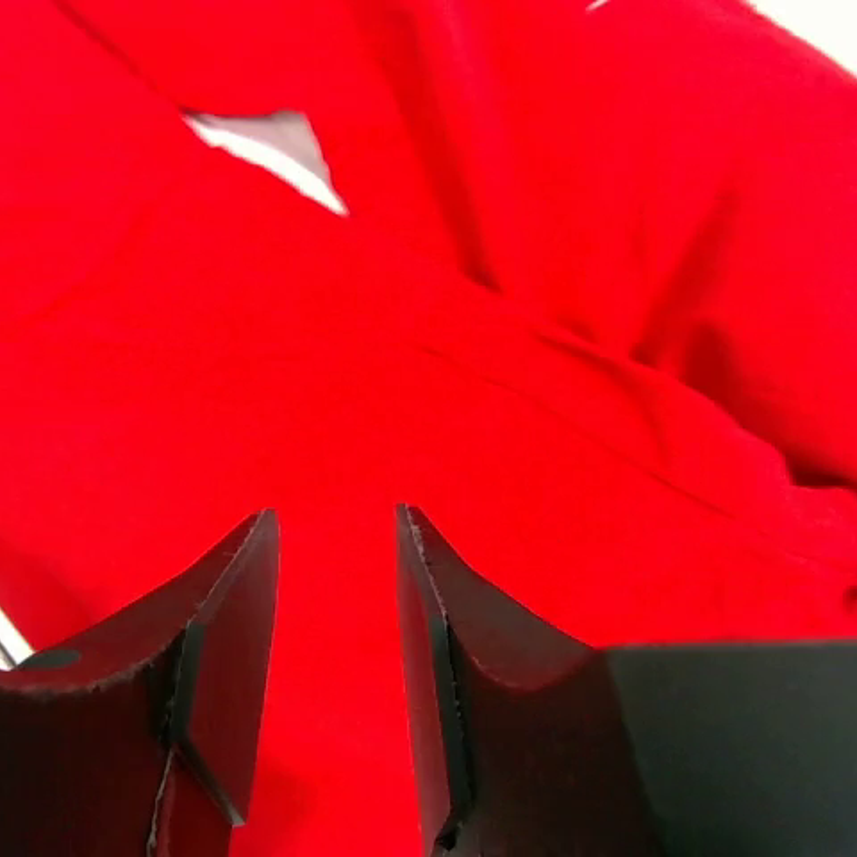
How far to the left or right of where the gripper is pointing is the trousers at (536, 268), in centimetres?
8.0 centimetres right.
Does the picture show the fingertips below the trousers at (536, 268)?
Yes.
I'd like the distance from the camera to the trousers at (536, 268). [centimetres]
29.8 centimetres.
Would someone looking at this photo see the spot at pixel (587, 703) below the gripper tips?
Yes.
